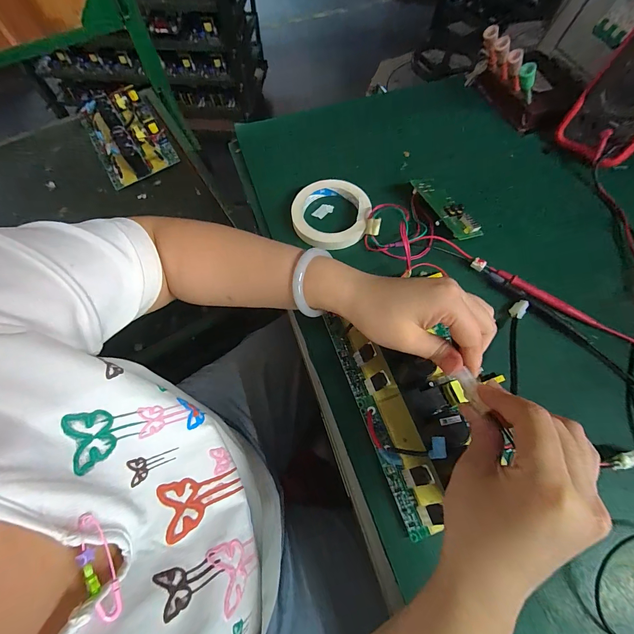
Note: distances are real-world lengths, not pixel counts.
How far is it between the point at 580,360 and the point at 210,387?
502mm

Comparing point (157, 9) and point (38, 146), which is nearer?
point (38, 146)

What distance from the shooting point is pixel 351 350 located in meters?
0.353

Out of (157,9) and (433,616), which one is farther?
(157,9)

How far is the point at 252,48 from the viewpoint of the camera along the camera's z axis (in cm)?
153.2

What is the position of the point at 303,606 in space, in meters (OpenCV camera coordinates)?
(-0.016, 0.348, 0.386)

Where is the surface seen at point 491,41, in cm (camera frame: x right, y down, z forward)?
(24.5, -38.7, 45.2)

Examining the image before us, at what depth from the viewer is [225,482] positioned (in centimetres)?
27.8

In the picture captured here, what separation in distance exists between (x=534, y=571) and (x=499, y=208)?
0.397 meters

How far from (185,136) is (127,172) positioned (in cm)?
14.6

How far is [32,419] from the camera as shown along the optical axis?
0.193m

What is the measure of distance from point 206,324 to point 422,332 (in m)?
0.514

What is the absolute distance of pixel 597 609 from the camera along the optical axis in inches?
10.36

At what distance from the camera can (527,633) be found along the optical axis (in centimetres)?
26.6

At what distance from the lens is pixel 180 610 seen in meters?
0.206

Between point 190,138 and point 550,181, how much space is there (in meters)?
0.675

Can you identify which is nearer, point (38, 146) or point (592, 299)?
point (592, 299)

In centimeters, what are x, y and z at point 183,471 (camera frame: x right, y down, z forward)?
(-10.9, 12.6, 26.2)

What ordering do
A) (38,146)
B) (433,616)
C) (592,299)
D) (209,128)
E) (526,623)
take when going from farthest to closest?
1. (209,128)
2. (38,146)
3. (592,299)
4. (526,623)
5. (433,616)

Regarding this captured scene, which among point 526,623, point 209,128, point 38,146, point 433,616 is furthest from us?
point 209,128

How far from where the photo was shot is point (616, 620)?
26.0 centimetres

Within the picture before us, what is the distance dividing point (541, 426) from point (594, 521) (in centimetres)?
4.8

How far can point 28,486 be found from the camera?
17.1 centimetres
